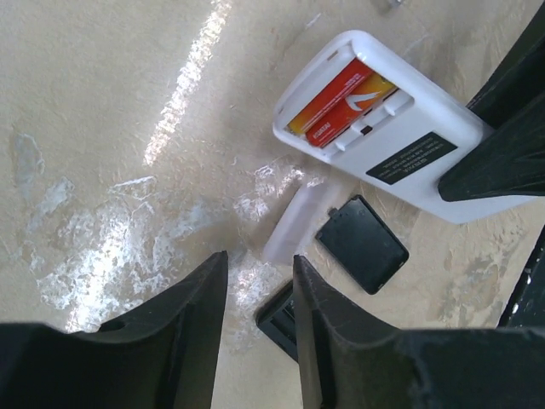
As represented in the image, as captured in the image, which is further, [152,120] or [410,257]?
[410,257]

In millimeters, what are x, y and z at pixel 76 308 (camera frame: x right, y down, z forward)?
(-110, 55, 179)

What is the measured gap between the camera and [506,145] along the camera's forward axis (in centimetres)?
12.1

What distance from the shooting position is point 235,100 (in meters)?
0.185

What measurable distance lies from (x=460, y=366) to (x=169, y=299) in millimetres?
78

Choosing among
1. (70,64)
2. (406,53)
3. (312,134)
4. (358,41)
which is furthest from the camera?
(406,53)

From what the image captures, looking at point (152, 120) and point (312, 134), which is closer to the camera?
point (312, 134)

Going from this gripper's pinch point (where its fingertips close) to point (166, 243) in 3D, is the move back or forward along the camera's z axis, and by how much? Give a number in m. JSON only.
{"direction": "forward", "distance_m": 0.038}

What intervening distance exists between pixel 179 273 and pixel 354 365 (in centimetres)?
15.9

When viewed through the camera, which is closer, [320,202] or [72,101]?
[72,101]

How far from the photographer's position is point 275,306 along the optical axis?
198 millimetres

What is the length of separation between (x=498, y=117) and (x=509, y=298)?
18.1cm

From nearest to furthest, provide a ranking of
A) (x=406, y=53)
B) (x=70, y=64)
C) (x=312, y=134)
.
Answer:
(x=312, y=134) → (x=70, y=64) → (x=406, y=53)

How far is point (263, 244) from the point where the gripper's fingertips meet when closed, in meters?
0.051

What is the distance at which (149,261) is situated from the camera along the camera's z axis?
18.5 cm

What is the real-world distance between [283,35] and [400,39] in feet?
0.246

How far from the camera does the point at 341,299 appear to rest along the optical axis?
0.310 feet

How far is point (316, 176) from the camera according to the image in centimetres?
20.2

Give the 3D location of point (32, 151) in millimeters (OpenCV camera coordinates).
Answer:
(-123, -28, 165)

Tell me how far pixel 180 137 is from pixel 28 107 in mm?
74

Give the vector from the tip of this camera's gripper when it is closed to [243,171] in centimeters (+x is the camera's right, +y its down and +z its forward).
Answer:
(-1.1, -4.5, 4.3)

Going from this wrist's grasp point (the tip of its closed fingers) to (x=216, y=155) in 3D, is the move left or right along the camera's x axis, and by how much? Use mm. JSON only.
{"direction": "left", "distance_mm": 26}

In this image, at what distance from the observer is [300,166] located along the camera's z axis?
0.652 ft

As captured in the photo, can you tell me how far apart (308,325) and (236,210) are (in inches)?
4.39

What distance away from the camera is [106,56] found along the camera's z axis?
0.167 metres

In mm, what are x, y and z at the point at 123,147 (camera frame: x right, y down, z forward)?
(-82, -31, 175)

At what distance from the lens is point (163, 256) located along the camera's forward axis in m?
0.187
